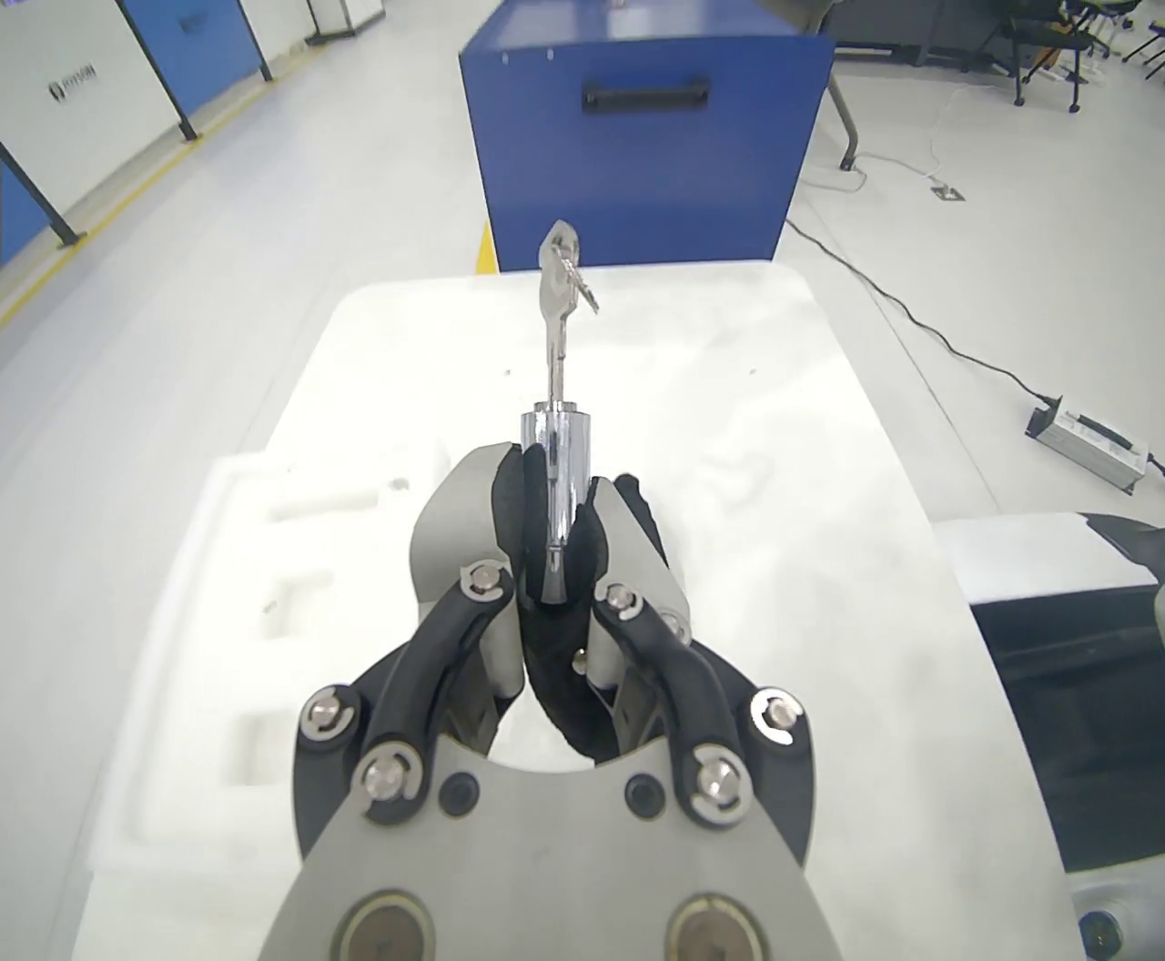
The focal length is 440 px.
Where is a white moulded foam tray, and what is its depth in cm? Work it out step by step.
Pixel: (288, 589)
Edges: (205, 875), (333, 464)
Apparent span = √((333 − 205)² + (875 − 464)²) = 430 px
True span ≈ 28.3 cm
Distance from the camera = focal length × true span / apparent span = 440 × 28.3 / 430 = 29.0 cm
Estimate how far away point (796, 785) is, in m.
0.06
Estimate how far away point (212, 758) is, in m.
0.25
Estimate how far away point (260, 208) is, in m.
2.12
